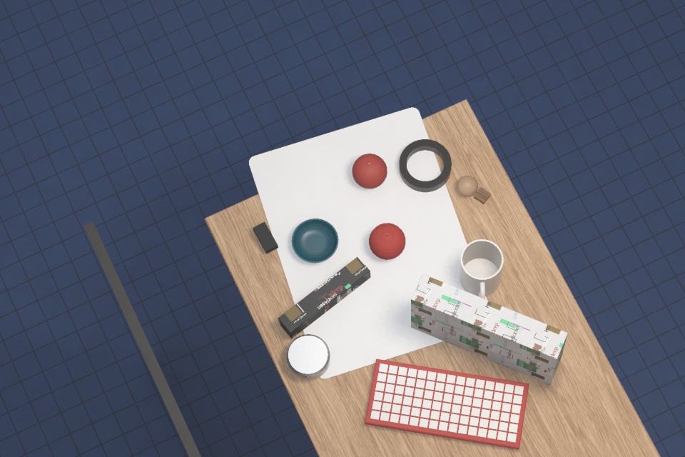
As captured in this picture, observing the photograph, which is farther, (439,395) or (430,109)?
(430,109)

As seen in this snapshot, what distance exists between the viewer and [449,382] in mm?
3798

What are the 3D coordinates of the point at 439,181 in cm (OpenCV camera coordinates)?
(19.5, -9.5, 392.8)

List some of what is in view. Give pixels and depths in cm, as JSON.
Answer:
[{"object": "block", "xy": [265, 238], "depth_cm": 390.7}, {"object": "ball", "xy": [467, 186], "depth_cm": 390.7}]

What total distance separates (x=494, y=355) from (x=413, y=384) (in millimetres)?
166

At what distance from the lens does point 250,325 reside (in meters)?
4.63

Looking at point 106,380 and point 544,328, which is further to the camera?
point 106,380

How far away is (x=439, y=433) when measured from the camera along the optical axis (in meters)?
3.77

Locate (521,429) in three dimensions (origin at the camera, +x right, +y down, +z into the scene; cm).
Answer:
(34.5, 38.6, 376.7)

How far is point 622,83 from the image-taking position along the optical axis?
189.01 inches

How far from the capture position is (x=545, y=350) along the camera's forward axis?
3636 millimetres

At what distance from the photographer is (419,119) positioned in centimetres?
400.0

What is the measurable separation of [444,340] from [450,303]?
0.591 feet

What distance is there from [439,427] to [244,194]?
1.15 m

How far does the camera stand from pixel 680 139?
4747mm

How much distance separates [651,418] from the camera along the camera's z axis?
4521 millimetres

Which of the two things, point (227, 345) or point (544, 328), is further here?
point (227, 345)

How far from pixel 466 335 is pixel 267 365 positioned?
95.1cm
